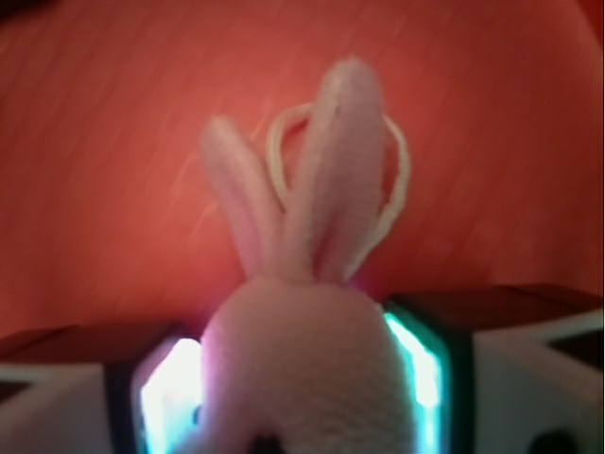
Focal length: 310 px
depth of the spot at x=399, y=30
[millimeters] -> 69 millimeters
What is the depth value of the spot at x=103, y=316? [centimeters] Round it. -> 7 centimeters
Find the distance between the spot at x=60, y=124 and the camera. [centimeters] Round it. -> 7 centimeters
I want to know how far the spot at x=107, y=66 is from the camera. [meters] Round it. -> 0.07 meters
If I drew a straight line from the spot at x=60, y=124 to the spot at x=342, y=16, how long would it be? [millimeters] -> 72 millimeters
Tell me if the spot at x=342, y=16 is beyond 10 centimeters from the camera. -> no
